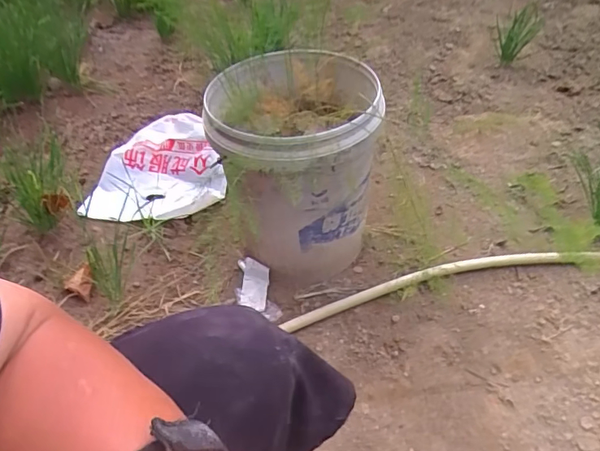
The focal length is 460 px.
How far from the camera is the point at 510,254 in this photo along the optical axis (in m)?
0.94

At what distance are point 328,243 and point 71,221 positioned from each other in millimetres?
646

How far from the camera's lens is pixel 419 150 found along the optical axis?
120.0 cm

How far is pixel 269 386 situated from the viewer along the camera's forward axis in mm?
328

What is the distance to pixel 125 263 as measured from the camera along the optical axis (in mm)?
1028

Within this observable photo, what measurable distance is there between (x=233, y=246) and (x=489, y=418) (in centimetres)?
58.5

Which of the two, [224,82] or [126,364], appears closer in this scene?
[126,364]

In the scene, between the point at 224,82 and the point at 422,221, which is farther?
the point at 422,221

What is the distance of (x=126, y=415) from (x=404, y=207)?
873 millimetres

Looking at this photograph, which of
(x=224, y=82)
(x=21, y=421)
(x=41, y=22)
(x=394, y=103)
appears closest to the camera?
(x=21, y=421)

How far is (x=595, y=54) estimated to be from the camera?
139.7 cm

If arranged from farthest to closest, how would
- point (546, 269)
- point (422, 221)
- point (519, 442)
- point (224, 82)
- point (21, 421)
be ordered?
point (422, 221) > point (546, 269) > point (224, 82) > point (519, 442) > point (21, 421)

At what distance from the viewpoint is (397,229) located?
100.3 centimetres

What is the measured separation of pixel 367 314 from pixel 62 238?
743 mm

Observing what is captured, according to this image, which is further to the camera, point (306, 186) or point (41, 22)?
point (41, 22)

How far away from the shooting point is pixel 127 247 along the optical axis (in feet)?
3.41

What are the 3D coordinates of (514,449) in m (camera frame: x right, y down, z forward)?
(0.323, 0.338, 0.700)

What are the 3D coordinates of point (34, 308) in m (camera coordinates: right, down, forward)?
(-0.156, 0.048, 0.272)

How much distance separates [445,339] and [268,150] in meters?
0.46

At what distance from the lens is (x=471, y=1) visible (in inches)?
63.62

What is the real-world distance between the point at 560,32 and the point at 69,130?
5.217 feet

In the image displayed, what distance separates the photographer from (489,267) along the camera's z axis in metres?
0.93

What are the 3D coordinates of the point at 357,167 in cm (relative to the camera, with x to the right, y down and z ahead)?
(9.3, -9.4, 75.0)
